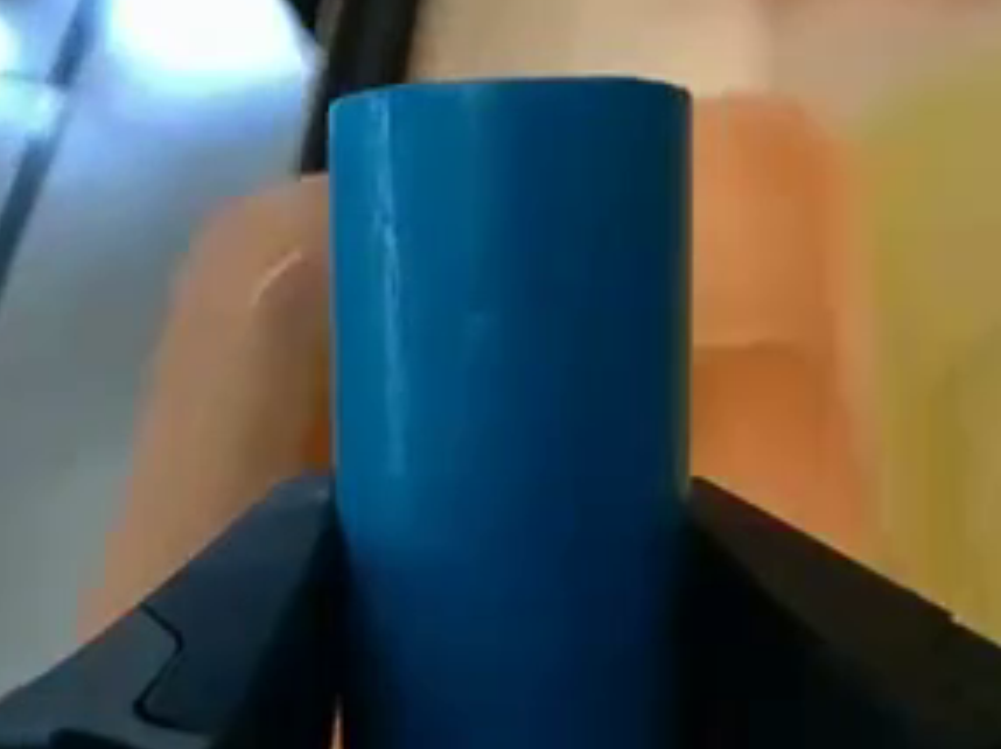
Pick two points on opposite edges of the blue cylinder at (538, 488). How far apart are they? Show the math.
Physical size: about 2.5 cm
Edges: (337, 488), (684, 488)
Apparent size = 684 - 337 = 347 px
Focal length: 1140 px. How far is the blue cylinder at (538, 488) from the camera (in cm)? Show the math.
Depth = focal length * physical size / apparent size = 1140 * 2.5 / 347 = 8.2 cm
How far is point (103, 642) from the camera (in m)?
0.07
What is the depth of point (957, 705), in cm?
6.3
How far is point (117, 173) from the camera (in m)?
1.86
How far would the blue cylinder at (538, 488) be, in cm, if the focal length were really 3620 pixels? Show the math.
Depth = focal length * physical size / apparent size = 3620 * 2.5 / 347 = 26.1 cm
